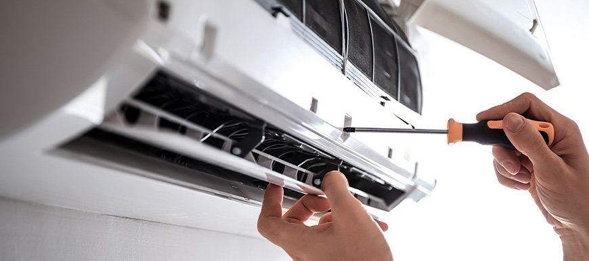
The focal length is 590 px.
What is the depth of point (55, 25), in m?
0.380
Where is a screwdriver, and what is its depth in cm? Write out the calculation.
Position in the image: (471, 133)
Endpoints: (343, 129), (552, 133)
Apparent size = √((552 − 343)² + (133 − 129)²) = 209 px
True size ≈ 21.3 cm
Distance from the camera = focal length × true size ÷ apparent size = 590 × 21.3 ÷ 209 = 60.1 cm
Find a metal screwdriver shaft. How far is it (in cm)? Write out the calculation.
Position in the image: (395, 131)
Endpoints: (343, 128), (447, 132)
Apparent size = √((447 − 343)² + (132 − 128)²) = 104 px
True size ≈ 10.2 cm
Distance from the camera = focal length × true size ÷ apparent size = 590 × 10.2 ÷ 104 = 57.9 cm
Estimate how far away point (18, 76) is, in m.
0.385
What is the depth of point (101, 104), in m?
0.399
